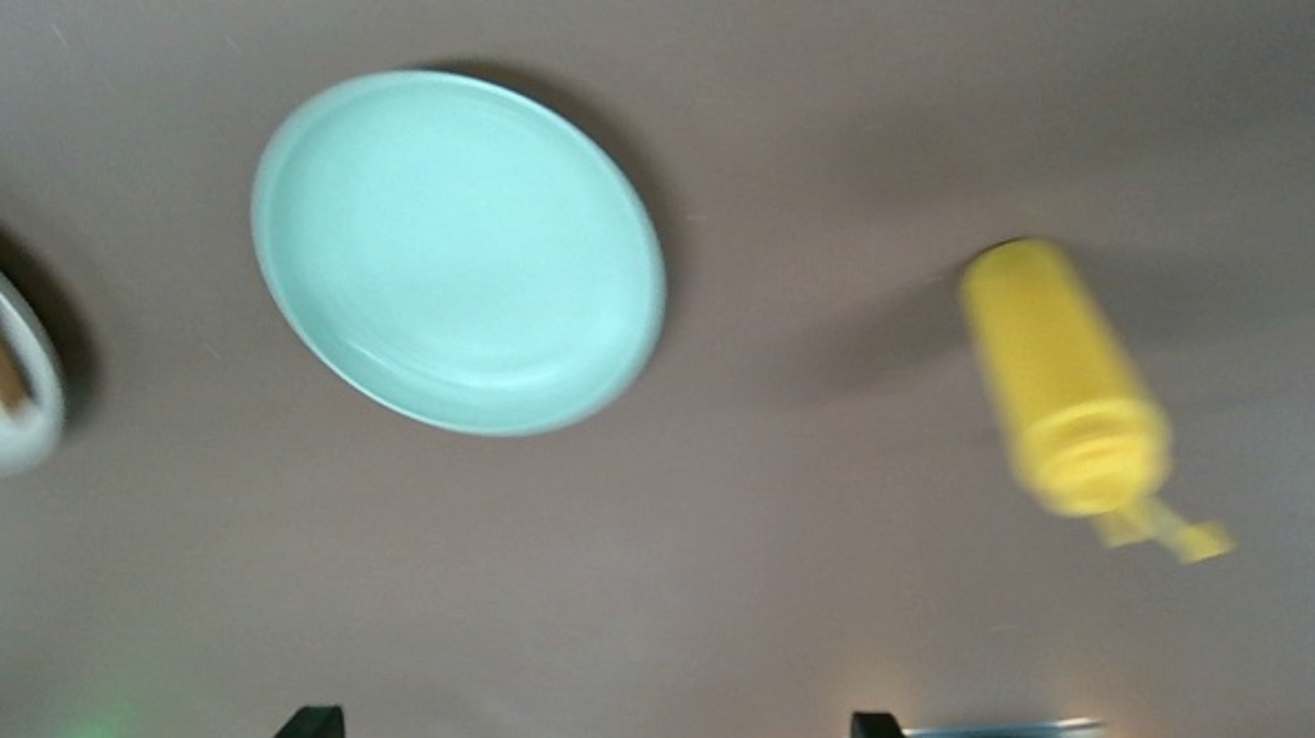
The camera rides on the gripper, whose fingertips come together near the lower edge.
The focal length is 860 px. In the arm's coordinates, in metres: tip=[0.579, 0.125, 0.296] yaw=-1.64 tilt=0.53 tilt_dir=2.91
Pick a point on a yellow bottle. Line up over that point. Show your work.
Yellow bottle: at (1085, 426)
Going straight down, the gripper lands at: (691, 163)
Error right in the picture ~ 0.147 m
Error up in the picture ~ -0.038 m
Picture right, in the arm's axes = (cos(yaw), sin(yaw)) = (cos(-1.64), sin(-1.64)) = (-0.069, -0.998)
Picture up, in the arm's axes = (-sin(yaw), cos(yaw)) = (0.998, -0.069)
Move = error right * picture right + error up * picture up = 0.147 * (-0.069, -0.998) + (-0.038) * (0.998, -0.069) = (-0.048, -0.144) m
Target = tip + move = (0.579, 0.125) + (-0.048, -0.144) = (0.531, -0.019) m
Length of the move = sqrt((-0.048)**2 + (-0.144)**2) = 0.152 m
Already lined up (within 0.02 m)? 0.152 >= 0.02, so no
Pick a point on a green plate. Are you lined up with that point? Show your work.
Green plate: at (460, 253)
Going straight down, the gripper lands at: (691, 163)
Error right in the picture ~ -0.118 m
Error up in the picture ~ -0.049 m
Picture right, in the arm's axes = (cos(yaw), sin(yaw)) = (cos(-1.64), sin(-1.64)) = (-0.069, -0.998)
Picture up, in the arm's axes = (-sin(yaw), cos(yaw)) = (0.998, -0.069)
Move = error right * picture right + error up * picture up = -0.118 * (-0.069, -0.998) + (-0.049) * (0.998, -0.069) = (-0.041, 0.121) m
Target = tip + move = (0.579, 0.125) + (-0.041, 0.121) = (0.538, 0.246) m
Length of the move = sqrt((-0.041)**2 + 0.121**2) = 0.128 m
Lined up (within 0.02 m)? 0.128 >= 0.02, so no
